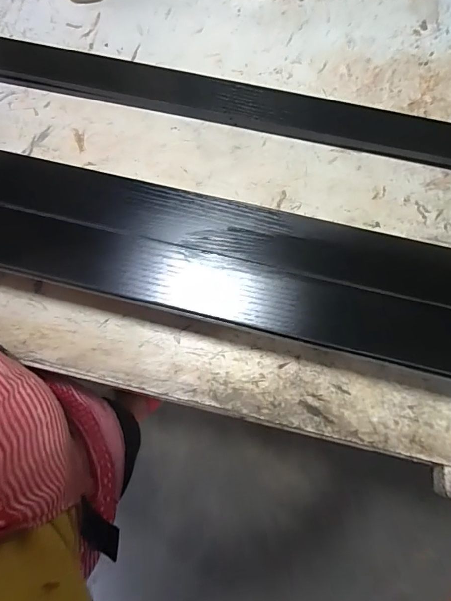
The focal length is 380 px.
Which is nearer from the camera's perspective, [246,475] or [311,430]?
[311,430]

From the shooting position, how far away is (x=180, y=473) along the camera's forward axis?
1.39m

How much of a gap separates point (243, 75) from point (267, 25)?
0.10 meters

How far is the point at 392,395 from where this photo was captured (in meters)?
0.46

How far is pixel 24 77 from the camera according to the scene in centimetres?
44.5

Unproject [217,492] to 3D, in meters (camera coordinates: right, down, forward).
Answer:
(-0.043, 0.568, 1.359)

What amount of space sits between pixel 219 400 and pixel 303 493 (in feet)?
3.32

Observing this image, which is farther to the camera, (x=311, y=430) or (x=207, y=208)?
(x=311, y=430)

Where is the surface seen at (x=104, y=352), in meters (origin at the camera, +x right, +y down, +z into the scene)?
(-0.138, 0.053, 0.438)

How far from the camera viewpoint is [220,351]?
0.45m

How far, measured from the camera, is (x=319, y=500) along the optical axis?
1301 mm

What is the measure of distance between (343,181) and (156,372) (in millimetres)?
327

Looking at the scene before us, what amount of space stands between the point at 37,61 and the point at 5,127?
101mm

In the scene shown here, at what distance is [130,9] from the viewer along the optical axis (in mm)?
497

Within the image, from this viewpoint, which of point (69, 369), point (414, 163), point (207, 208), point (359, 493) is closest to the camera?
point (207, 208)

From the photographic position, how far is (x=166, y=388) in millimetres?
441

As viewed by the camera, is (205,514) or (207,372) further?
(205,514)

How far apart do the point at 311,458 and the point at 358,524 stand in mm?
197

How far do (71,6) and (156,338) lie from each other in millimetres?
521

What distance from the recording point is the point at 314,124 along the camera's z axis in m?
0.48

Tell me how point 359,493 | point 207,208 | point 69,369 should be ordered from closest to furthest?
point 207,208, point 69,369, point 359,493

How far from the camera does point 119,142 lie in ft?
1.54

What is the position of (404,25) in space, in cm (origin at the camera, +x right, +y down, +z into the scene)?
(26.5, -40.9, 51.9)
